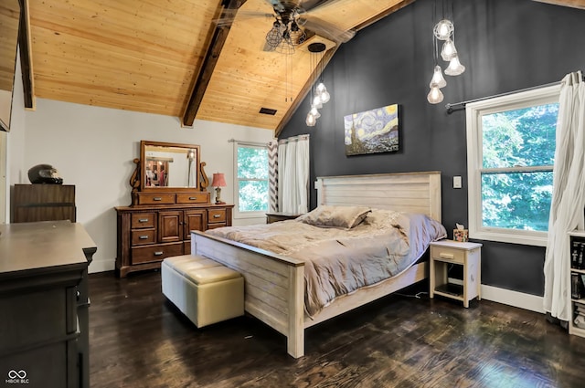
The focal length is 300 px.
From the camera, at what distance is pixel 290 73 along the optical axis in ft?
16.9

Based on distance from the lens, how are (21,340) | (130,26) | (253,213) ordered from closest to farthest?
(21,340), (130,26), (253,213)

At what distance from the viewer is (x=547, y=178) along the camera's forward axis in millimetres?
2895

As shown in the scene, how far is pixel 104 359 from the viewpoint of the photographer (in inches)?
82.6

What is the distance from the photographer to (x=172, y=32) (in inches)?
149

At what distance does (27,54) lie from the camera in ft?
11.1

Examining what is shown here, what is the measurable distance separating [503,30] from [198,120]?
4.41m

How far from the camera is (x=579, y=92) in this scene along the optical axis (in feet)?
8.12

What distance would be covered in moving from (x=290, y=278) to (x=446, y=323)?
1559 millimetres

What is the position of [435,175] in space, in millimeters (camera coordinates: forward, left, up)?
(3559, -1686, 215)

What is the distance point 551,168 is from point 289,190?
3.78 m

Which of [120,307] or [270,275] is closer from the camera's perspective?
[270,275]

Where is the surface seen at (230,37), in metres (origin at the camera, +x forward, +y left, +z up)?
(4.19, 0.86, 2.17)

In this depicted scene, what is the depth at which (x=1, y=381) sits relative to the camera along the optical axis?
0.72m

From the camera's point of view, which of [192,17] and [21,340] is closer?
[21,340]

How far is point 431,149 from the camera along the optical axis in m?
3.68

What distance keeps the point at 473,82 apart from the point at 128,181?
15.8 feet

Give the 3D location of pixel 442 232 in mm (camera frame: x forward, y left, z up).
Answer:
(3459, -1722, -440)

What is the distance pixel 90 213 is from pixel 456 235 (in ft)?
15.8

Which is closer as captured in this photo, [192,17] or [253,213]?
[192,17]

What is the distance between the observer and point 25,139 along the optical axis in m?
3.88

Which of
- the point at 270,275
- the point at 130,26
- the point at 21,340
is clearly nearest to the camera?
the point at 21,340

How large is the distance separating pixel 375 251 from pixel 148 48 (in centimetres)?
372
